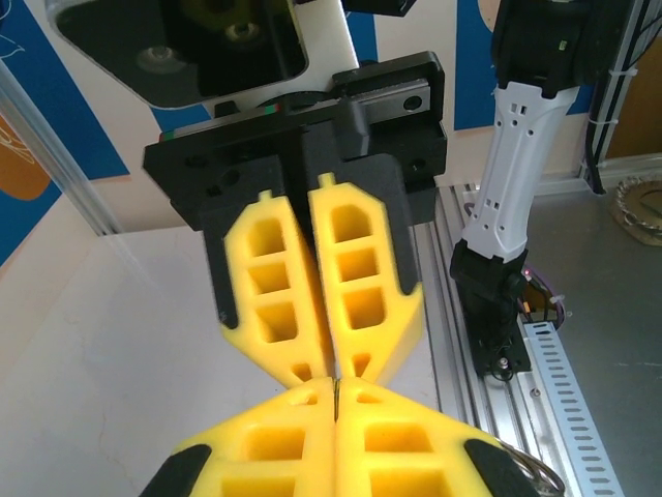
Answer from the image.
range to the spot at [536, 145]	39.3 centimeters
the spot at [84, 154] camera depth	81.7 centimeters
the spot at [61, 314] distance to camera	76.6 centimeters
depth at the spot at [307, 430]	7.0 centimeters
